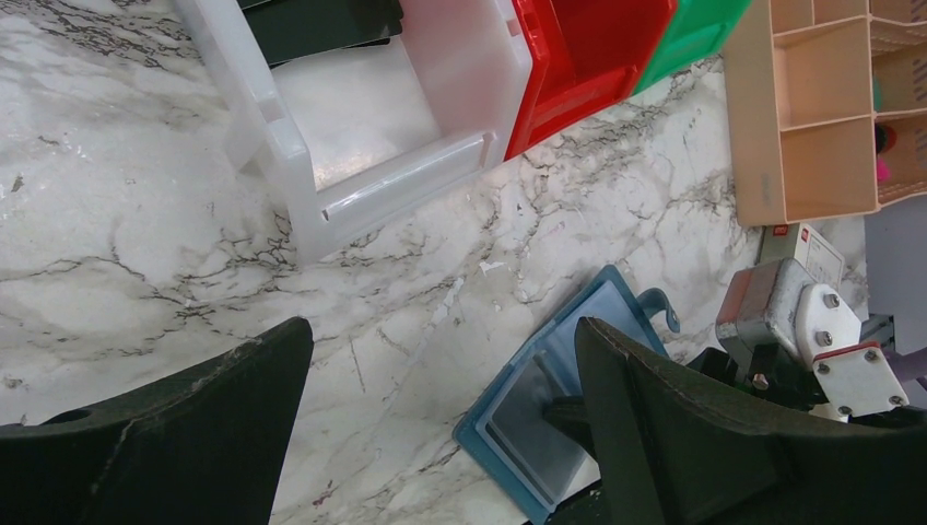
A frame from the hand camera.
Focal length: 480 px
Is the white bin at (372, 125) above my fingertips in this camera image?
yes
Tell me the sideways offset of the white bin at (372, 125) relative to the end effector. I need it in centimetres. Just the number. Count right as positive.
-4.3
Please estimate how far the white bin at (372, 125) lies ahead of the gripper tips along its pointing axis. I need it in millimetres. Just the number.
138
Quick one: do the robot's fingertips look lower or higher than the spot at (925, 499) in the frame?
higher
